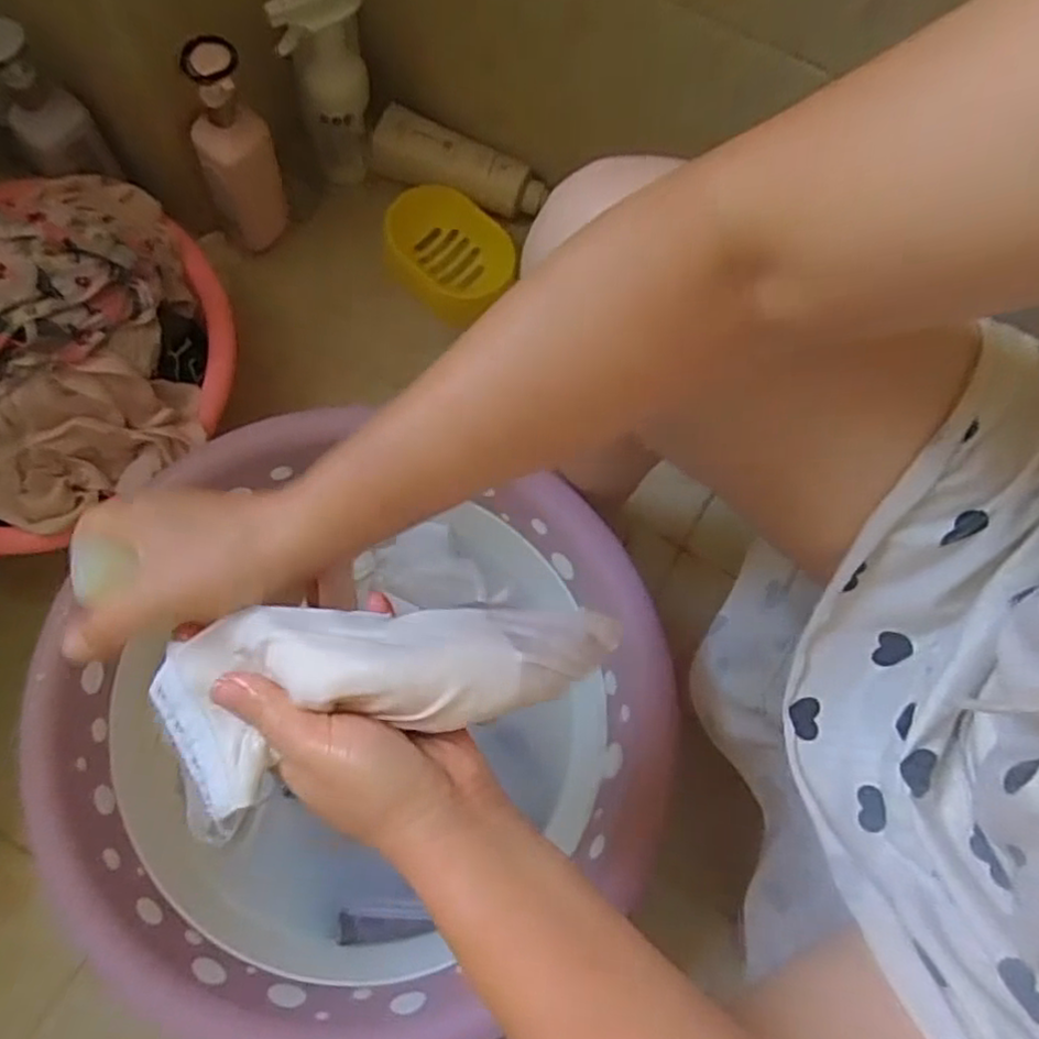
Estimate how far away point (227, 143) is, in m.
0.751
